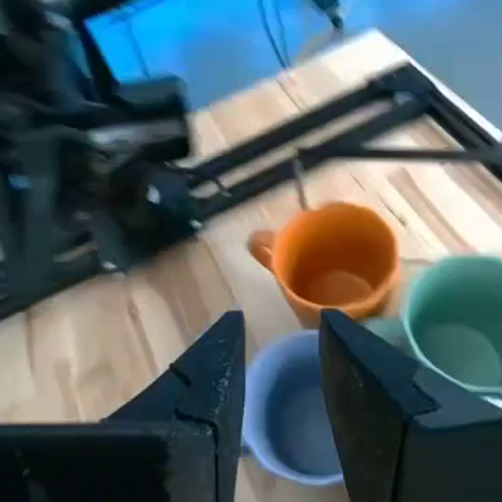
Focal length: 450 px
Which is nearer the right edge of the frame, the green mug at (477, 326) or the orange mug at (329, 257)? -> The green mug
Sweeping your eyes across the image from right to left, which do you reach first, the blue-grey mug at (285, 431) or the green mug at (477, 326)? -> The green mug
